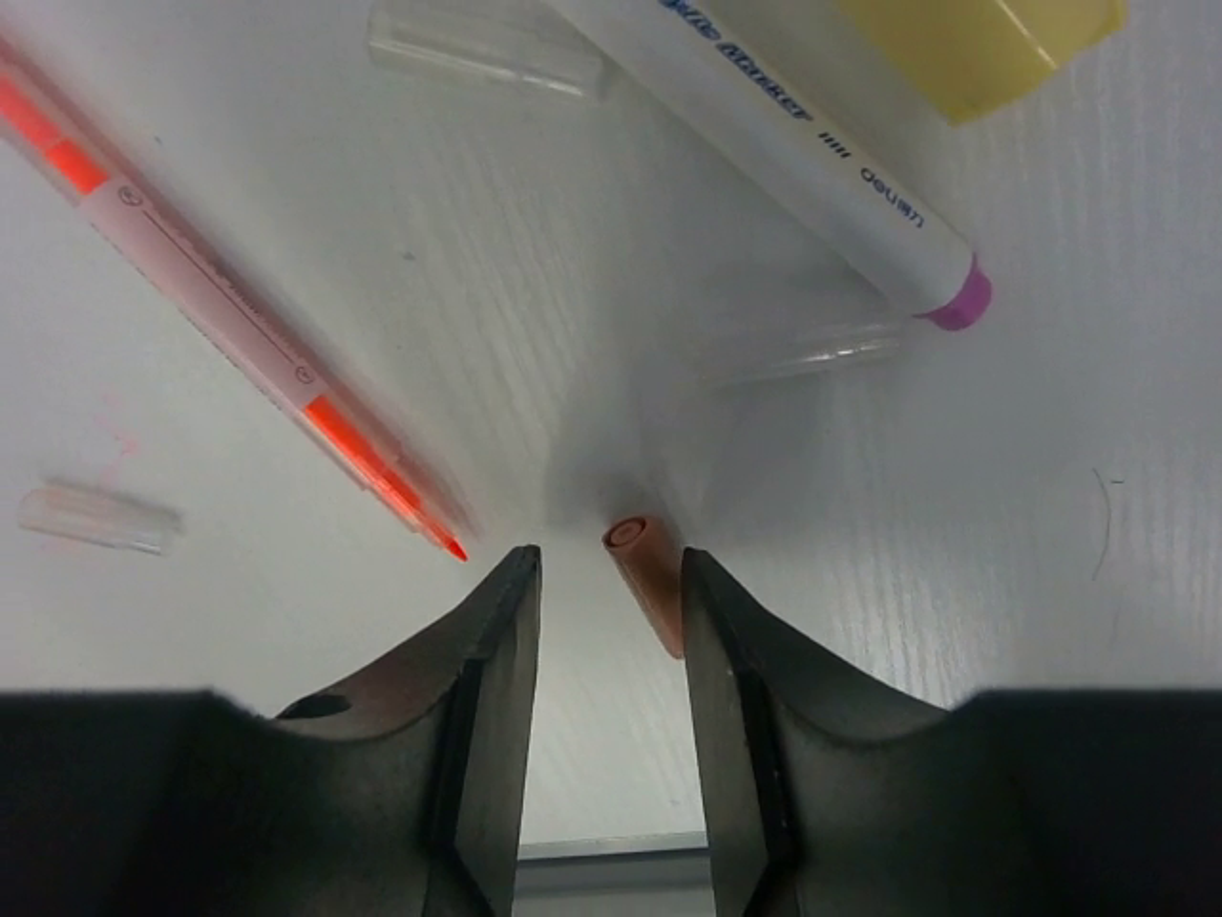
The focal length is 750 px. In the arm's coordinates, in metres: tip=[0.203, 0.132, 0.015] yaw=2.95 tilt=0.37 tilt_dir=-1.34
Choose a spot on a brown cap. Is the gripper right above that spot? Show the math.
Brown cap: pixel (638, 543)
Going straight down, the gripper lands at: (613, 549)
Gap right in the image: about 0.006 m
Gap up in the image: about 0.002 m
Image right, in the arm's axes = (cos(yaw), sin(yaw)) = (cos(2.95), sin(2.95)) = (-0.982, 0.190)
Image up, in the arm's axes = (-sin(yaw), cos(yaw)) = (-0.190, -0.982)
Move = gap right * image right + gap up * image up = 0.006 * (-0.982, 0.190) + 0.002 * (-0.190, -0.982) = (-0.006, -0.001) m
Target = tip + move = (0.203, 0.132) + (-0.006, -0.001) = (0.197, 0.131) m
Length of the move = sqrt((-0.006)^2 + (-0.001)^2) = 0.006 m
Lined up (within 0.02 m)? 0.006 < 0.02, so yes
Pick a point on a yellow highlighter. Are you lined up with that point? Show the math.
Yellow highlighter: pixel (974, 56)
Going straight down, the gripper lands at: (613, 549)
Gap right in the image: about 0.048 m
Gap up in the image: about 0.089 m
Image right, in the arm's axes = (cos(yaw), sin(yaw)) = (cos(2.95), sin(2.95)) = (-0.982, 0.190)
Image up, in the arm's axes = (-sin(yaw), cos(yaw)) = (-0.190, -0.982)
Move = gap right * image right + gap up * image up = 0.048 * (-0.982, 0.190) + 0.089 * (-0.190, -0.982) = (-0.064, -0.078) m
Target = tip + move = (0.203, 0.132) + (-0.064, -0.078) = (0.139, 0.054) m
Length of the move = sqrt((-0.064)^2 + (-0.078)^2) = 0.101 m
Lined up (within 0.02 m)? 0.101 >= 0.02, so no
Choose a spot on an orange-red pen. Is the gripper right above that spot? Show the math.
Orange-red pen: pixel (35, 123)
Going straight down, the gripper lands at: (613, 549)
Gap right in the image: about -0.095 m
Gap up in the image: about 0.079 m
Image right, in the arm's axes = (cos(yaw), sin(yaw)) = (cos(2.95), sin(2.95)) = (-0.982, 0.190)
Image up, in the arm's axes = (-sin(yaw), cos(yaw)) = (-0.190, -0.982)
Move = gap right * image right + gap up * image up = -0.095 * (-0.982, 0.190) + 0.079 * (-0.190, -0.982) = (0.078, -0.096) m
Target = tip + move = (0.203, 0.132) + (0.078, -0.096) = (0.281, 0.036) m
Length of the move = sqrt(0.078^2 + (-0.096)^2) = 0.124 m
Lined up (within 0.02 m)? 0.124 >= 0.02, so no
